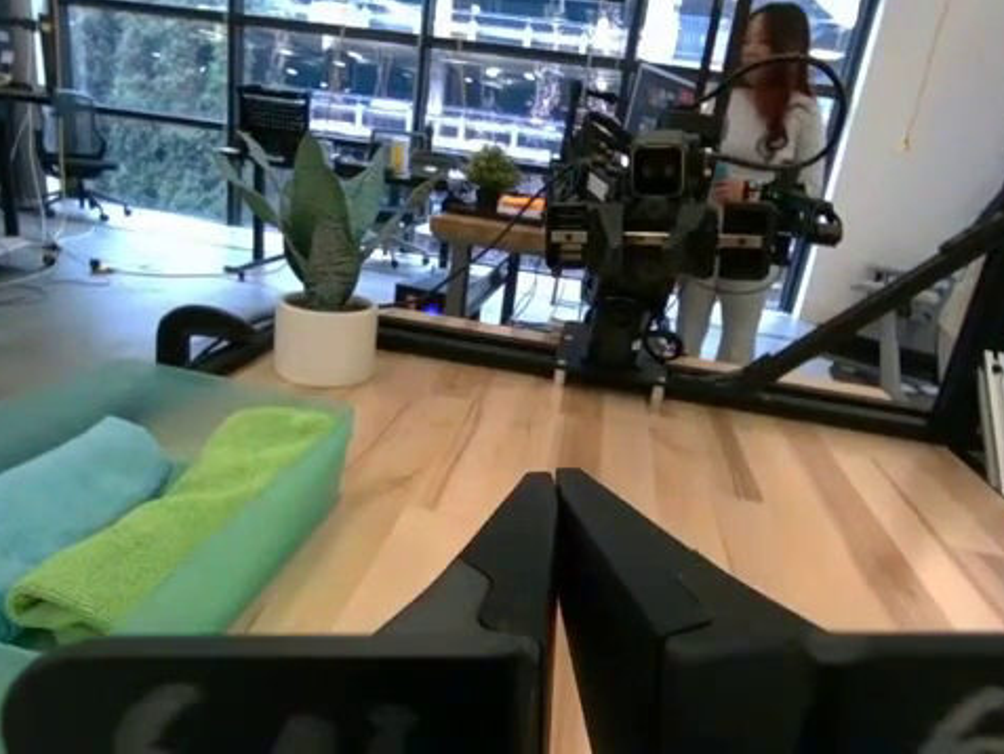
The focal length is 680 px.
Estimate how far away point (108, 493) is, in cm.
37.6
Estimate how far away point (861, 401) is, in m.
0.77
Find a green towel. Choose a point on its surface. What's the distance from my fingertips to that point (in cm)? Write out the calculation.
Where the fingertips would meet: pixel (548, 500), depth ≈ 11.0 cm
Green towel: pixel (85, 588), depth ≈ 29.1 cm
Forward = object depth − fingertip depth = 29.1 − 11.0 = 18.1 cm
Right of the fingertips ≈ -18.3 cm
Down from the fingertips ≈ 7.0 cm
Distance = √(forward² + right² + down²) = √(18.1² + (-18.3)² + 7.0²) = 26.7 cm
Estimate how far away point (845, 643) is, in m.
0.04
